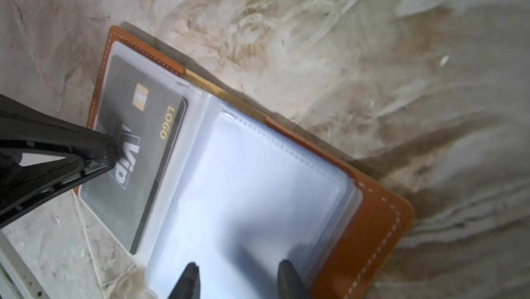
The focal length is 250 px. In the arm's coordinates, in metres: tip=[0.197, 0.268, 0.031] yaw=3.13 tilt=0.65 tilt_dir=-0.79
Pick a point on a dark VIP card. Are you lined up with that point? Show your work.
Dark VIP card: at (141, 114)
Going straight down, the gripper lands at: (251, 265)
Error right in the image ≈ -0.058 m
Error up in the image ≈ 0.057 m
Image right, in the arm's axes = (cos(yaw), sin(yaw)) = (cos(3.13), sin(3.13)) = (-1.000, 0.012)
Image up, in the arm's axes = (-sin(yaw), cos(yaw)) = (-0.012, -1.000)
Move = error right * image right + error up * image up = -0.058 * (-1.000, 0.012) + 0.057 * (-0.012, -1.000) = (0.057, -0.058) m
Goal = tip + move = (0.197, 0.268) + (0.057, -0.058) = (0.254, 0.210) m
Distance to move = sqrt(0.057^2 + (-0.058)^2) = 0.081 m
Lined up (within 0.02 m)? 0.081 >= 0.02, so no
